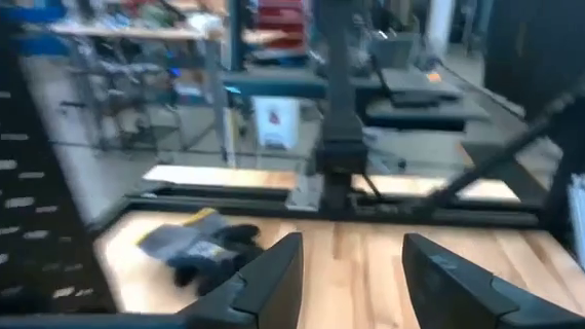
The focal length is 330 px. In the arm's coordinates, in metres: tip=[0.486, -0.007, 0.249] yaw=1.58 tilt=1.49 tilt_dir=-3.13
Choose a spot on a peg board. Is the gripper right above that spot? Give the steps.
Peg board: pixel (48, 277)
Where the gripper would land: below the image
Error right in the image ~ -0.199 m
Error up in the image ~ 0.090 m
Image right, in the arm's axes = (cos(yaw), sin(yaw)) = (cos(1.58), sin(1.58)) = (-0.009, 1.000)
Image up, in the arm's axes = (-sin(yaw), cos(yaw)) = (-1.000, -0.009)
Move = error right * image right + error up * image up = -0.199 * (-0.009, 1.000) + 0.090 * (-1.000, -0.009) = (-0.088, -0.200) m
Target = tip + move = (0.486, -0.007) + (-0.088, -0.200) = (0.398, -0.207) m
Length of the move = sqrt((-0.088)**2 + (-0.200)**2) = 0.219 m
Lined up (within 0.02 m)? 0.219 >= 0.02, so no
